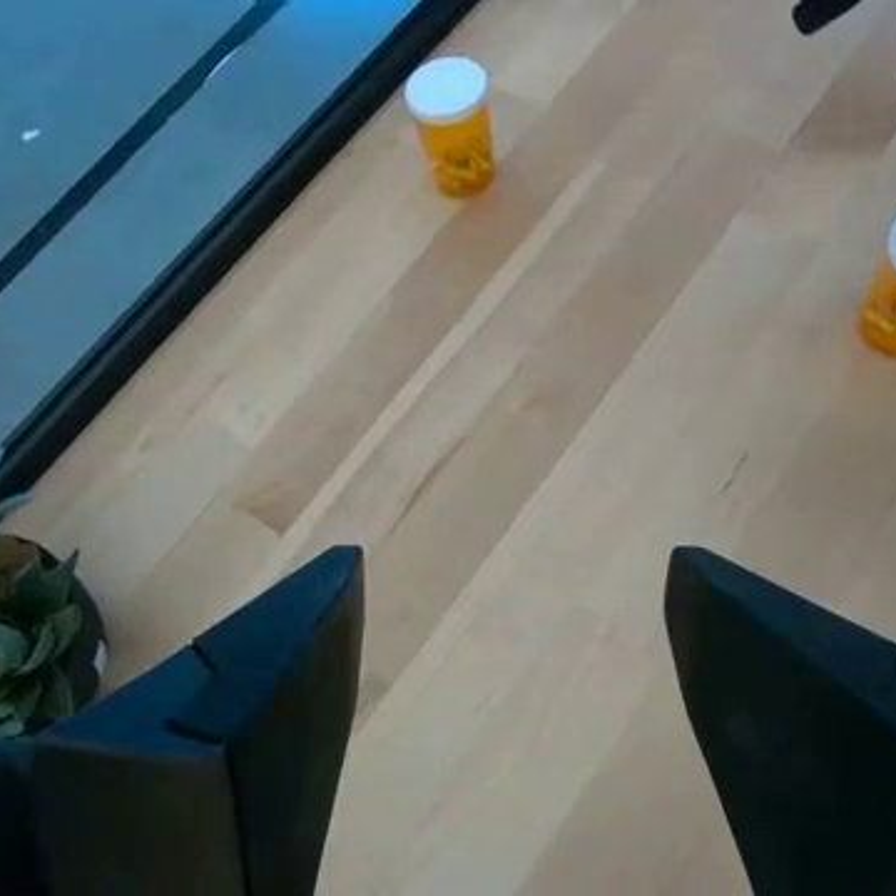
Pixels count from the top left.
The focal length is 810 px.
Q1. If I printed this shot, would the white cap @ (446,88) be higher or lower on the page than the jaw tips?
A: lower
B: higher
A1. B

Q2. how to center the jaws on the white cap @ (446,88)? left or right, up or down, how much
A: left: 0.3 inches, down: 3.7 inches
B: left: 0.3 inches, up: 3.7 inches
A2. B

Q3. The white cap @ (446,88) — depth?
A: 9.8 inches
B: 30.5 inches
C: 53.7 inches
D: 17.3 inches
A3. D

